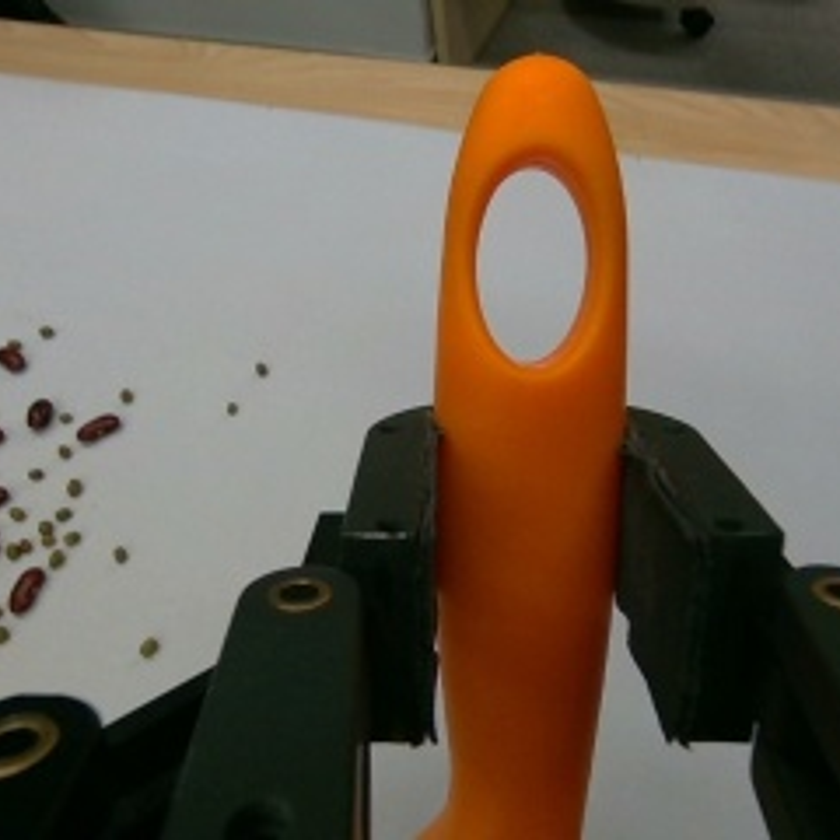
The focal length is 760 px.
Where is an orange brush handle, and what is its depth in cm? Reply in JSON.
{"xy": [526, 414], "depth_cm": 8.7}
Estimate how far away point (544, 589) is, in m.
0.093
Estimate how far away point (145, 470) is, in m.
0.272
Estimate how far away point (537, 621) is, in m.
0.094
